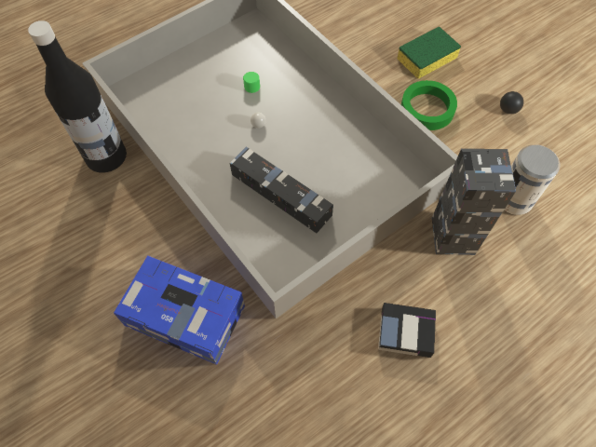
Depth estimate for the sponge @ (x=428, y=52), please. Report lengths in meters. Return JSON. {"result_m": 1.11}
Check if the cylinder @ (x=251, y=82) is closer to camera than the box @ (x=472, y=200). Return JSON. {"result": false}
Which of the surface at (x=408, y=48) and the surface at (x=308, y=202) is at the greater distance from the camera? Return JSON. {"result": "surface at (x=408, y=48)"}
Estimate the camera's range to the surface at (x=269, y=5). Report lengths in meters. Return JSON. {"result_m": 1.17}
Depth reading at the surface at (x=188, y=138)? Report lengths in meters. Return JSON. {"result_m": 1.05}
